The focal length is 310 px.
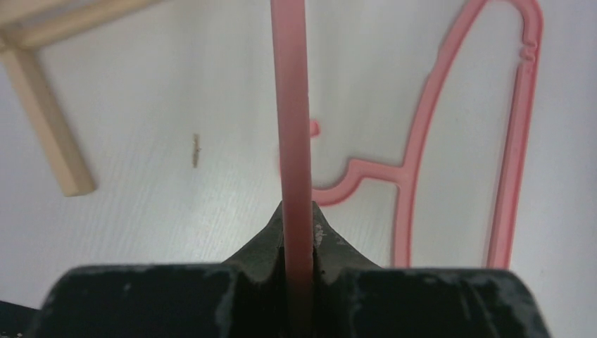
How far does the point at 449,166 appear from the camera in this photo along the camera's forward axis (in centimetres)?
28.7

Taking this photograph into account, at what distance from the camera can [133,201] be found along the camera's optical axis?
0.855 ft

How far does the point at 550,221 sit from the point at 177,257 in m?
0.354

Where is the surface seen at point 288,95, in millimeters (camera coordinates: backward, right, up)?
(-74, -3, 18)

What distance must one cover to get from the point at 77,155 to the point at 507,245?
0.396 m

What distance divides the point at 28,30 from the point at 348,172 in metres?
0.285

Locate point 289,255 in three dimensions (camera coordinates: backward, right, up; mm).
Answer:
(-81, -4, -23)

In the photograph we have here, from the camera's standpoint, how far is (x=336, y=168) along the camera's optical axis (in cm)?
27.8

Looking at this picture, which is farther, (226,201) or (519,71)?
(519,71)

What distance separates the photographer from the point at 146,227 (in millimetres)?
261

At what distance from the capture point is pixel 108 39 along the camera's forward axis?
0.263 metres

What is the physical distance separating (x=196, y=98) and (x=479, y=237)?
0.292m

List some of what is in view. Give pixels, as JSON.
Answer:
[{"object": "pink hanger", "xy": [292, 105]}]

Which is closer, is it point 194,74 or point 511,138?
point 194,74

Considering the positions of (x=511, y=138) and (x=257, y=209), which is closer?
(x=257, y=209)

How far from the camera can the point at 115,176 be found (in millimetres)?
260

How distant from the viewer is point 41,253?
0.253m

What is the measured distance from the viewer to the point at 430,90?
0.288 m
